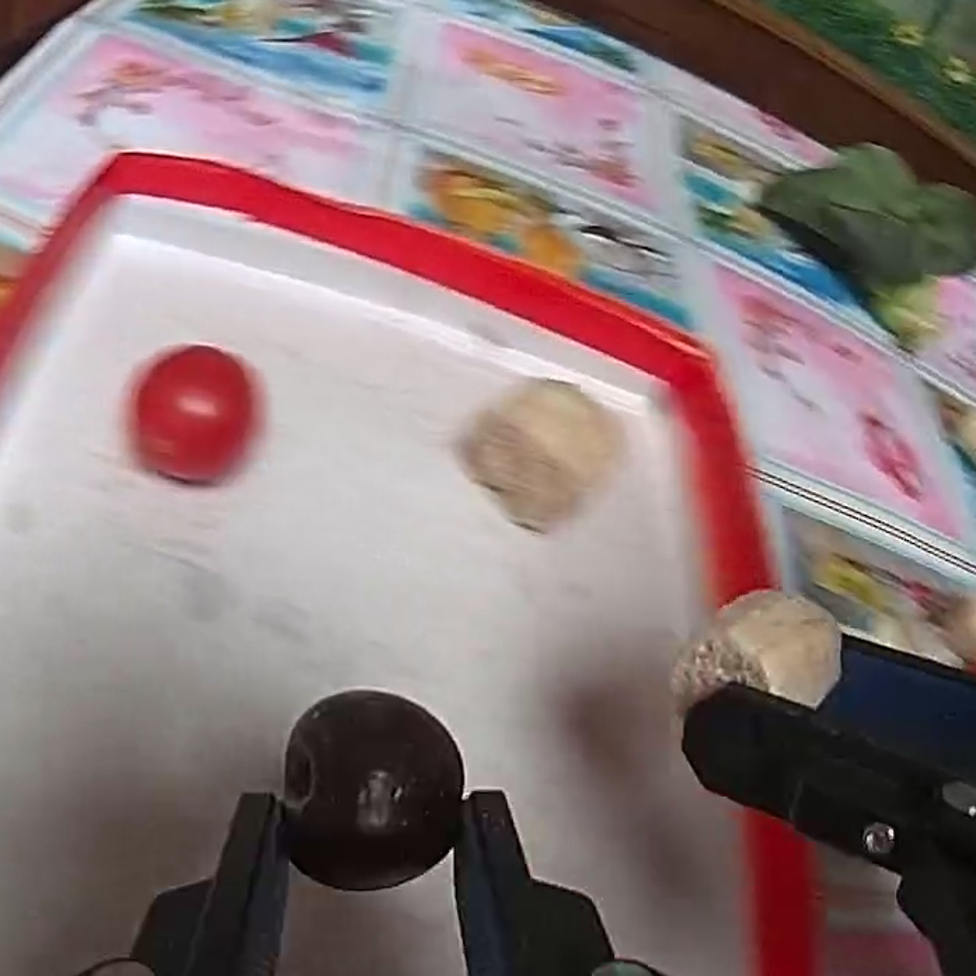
Operator: Packing a shelf left to right in the order shown in the photo, does the dark round fruit at [375, 771] go in before or after the red tomato at [195, 404]?
Robot: After
Operator: If the image is turned a quarter turn clockwise, does the dark round fruit at [375, 771] end up lower or higher than the red tomato at [195, 404]?
Robot: Lower
Operator: Sweeping upward from the bottom border of the picture, would the red tomato at [195, 404] be reached before the dark round fruit at [375, 771]?
Robot: No
